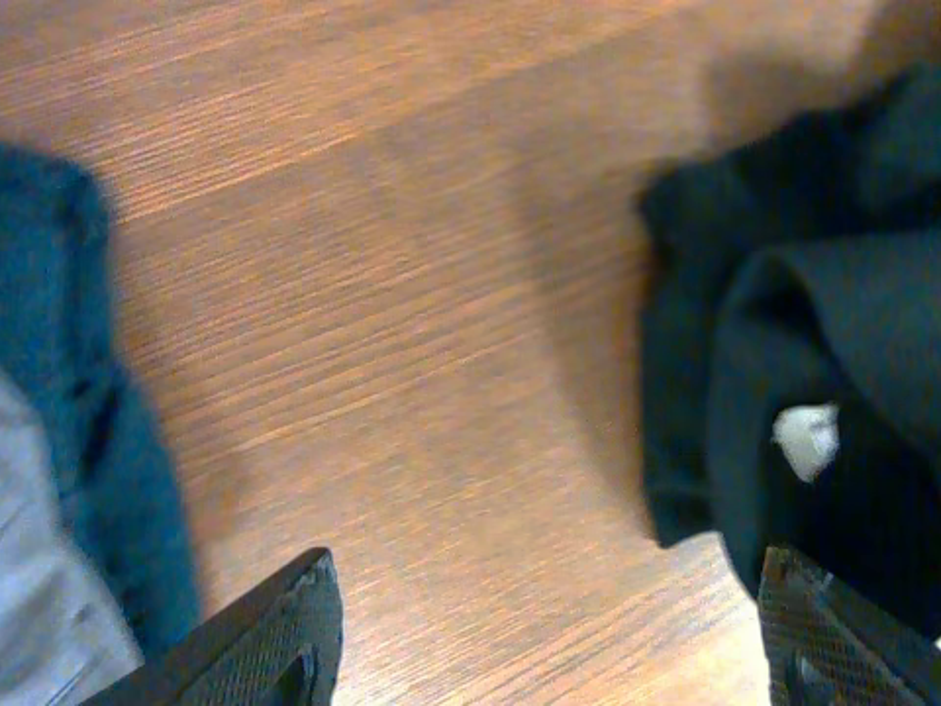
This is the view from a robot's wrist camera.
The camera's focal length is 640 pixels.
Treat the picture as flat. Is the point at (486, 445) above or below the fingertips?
Above.
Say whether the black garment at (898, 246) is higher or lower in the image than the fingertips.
Higher.
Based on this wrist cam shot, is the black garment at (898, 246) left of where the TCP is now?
Nope.
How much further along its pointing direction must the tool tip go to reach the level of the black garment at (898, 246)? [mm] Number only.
152
